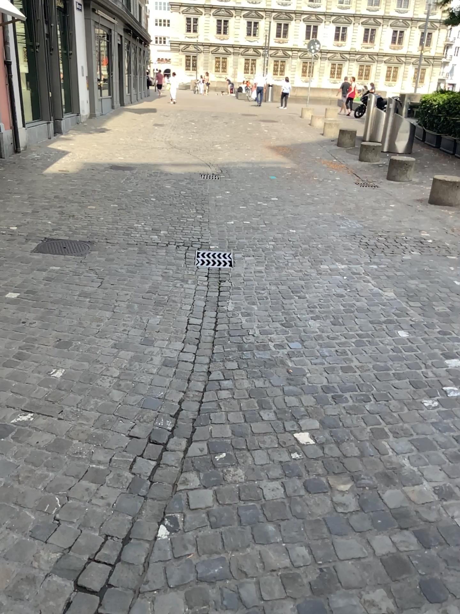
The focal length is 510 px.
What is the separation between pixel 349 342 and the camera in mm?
3389

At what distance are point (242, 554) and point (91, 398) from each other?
47.9 inches

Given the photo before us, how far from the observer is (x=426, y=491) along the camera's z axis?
2131 millimetres

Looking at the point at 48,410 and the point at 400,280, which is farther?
the point at 400,280

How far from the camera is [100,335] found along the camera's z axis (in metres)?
3.32

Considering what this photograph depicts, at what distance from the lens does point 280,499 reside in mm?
2086

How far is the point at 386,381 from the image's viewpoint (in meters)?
2.94

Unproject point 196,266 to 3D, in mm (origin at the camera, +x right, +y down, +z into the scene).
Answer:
(-304, -317, 4742)

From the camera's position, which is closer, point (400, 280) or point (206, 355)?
point (206, 355)

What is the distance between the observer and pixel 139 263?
4676 mm

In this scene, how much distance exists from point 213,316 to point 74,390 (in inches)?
51.4

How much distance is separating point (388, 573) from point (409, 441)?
0.78 m

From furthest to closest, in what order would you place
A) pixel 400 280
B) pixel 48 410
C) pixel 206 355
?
pixel 400 280 → pixel 206 355 → pixel 48 410

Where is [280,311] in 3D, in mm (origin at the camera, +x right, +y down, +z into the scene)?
(388, 87, 3855)

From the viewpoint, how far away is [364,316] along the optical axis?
3781 millimetres

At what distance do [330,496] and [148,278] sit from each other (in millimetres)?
2709

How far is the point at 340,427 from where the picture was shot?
2539mm

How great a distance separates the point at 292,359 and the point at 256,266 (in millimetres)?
1750

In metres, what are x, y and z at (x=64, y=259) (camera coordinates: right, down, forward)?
(-1.50, -0.38, 4.66)

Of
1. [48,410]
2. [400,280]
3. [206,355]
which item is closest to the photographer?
[48,410]

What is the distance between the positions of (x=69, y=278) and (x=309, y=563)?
3107mm

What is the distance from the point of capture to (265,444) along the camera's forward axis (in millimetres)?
2418
